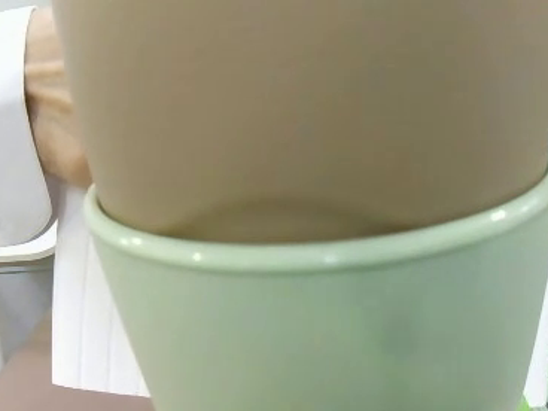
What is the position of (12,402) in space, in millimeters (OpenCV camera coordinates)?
(-299, 221, 537)

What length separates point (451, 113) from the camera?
58mm

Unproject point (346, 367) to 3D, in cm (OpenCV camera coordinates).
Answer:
(0.9, 2.0, 6.5)

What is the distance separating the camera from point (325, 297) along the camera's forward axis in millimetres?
61

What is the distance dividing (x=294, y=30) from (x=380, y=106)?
0.040 ft

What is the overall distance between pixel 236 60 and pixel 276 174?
0.013m

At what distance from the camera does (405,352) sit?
0.065m

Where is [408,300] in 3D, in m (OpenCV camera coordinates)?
(0.016, 0.011, 0.061)

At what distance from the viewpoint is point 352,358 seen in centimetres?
6.4

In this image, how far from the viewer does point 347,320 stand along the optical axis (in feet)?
0.203

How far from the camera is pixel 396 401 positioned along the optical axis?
0.068 metres

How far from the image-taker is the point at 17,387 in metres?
0.563

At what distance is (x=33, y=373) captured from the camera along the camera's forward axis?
0.594 metres

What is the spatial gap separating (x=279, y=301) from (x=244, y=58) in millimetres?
27

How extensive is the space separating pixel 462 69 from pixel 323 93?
0.016m

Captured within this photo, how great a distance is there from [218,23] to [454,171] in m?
0.031

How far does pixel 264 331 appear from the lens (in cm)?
6.4

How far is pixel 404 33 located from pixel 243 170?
2.3 cm
